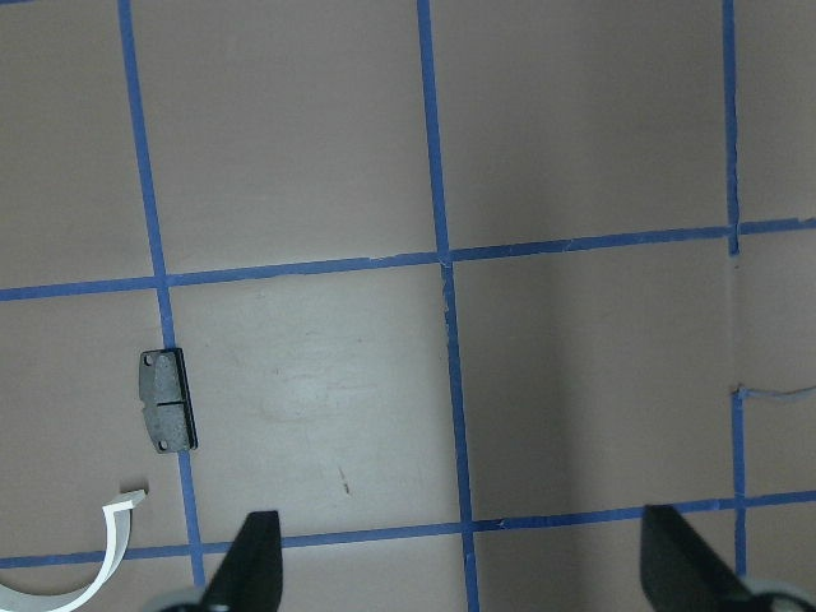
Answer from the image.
Q1. By how much should the gripper move forward to bring its tips level with the dark block at (167, 402) (centimeters)? Tell me briefly.
A1. Estimated 33.7 centimetres.

Q2. For the next grasp on the dark block at (167, 402), shift left or shift right? Tell me briefly.
A2. Left, no doubt.

